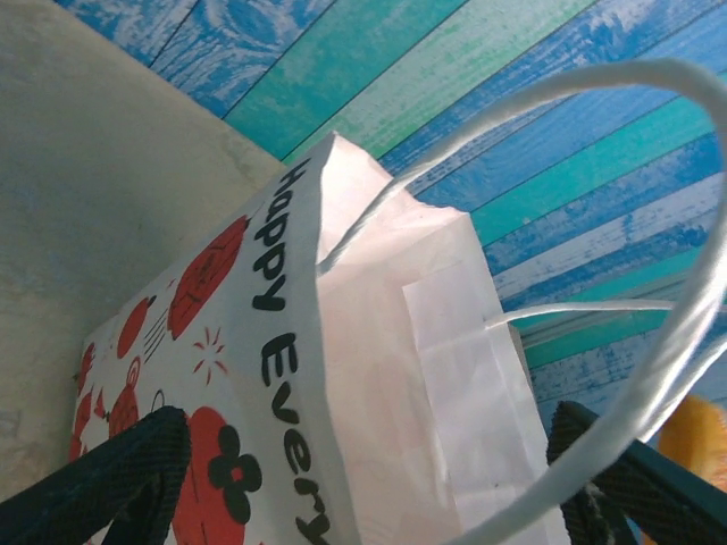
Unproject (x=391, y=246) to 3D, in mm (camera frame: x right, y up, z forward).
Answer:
(15, 15, 263)

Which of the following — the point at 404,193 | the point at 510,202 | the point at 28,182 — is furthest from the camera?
the point at 510,202

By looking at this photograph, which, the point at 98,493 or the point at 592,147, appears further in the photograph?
the point at 592,147

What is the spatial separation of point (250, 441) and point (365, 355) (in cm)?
14.3

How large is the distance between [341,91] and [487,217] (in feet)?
1.090

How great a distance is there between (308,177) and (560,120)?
53.3cm

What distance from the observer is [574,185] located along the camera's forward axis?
68.6cm

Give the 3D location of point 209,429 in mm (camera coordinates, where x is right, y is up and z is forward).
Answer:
(-57, -58, 162)

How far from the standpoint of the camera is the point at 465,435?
0.244 m

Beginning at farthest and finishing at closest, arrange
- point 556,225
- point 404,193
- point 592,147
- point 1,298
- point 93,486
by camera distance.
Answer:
point 556,225 > point 592,147 > point 1,298 > point 404,193 > point 93,486

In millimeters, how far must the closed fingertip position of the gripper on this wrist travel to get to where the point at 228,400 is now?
78

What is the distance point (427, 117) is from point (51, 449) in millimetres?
513

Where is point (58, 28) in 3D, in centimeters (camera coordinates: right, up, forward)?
(-28.7, 22.8, 41.0)

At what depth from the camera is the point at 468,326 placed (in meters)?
0.250

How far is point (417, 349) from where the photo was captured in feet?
0.873

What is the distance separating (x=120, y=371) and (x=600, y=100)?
0.609 meters

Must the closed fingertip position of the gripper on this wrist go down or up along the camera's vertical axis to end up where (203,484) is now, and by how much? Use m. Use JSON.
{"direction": "down", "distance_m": 0.045}

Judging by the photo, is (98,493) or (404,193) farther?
(404,193)

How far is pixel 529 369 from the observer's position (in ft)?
3.448

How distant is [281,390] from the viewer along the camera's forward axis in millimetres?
135

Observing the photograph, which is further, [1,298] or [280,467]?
[1,298]

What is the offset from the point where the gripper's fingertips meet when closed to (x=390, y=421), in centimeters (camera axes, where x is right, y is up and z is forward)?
(1.5, -5.8, 17.6)

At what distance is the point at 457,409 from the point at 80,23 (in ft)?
1.635

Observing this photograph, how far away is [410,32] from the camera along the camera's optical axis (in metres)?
0.484

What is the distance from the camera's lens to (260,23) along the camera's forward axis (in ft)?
1.528

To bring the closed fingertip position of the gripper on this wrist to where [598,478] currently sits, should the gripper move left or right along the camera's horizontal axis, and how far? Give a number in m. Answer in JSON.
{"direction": "right", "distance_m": 0.040}

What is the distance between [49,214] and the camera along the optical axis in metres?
0.337
